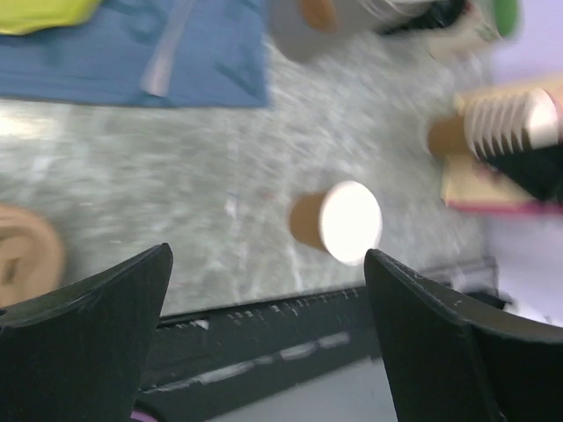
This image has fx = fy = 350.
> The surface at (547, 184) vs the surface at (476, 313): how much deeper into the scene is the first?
about 0.185 meters
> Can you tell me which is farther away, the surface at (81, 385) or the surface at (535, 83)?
the surface at (535, 83)
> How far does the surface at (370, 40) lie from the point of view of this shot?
about 0.514 meters
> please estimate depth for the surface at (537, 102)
about 0.456 meters
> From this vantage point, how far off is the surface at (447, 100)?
about 0.632 meters
